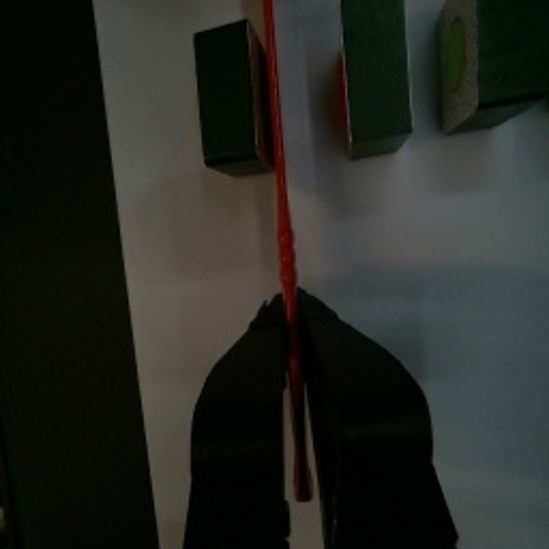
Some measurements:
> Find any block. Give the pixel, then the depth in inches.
(230, 97), 4.7 in
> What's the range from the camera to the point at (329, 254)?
Around 6.0 in
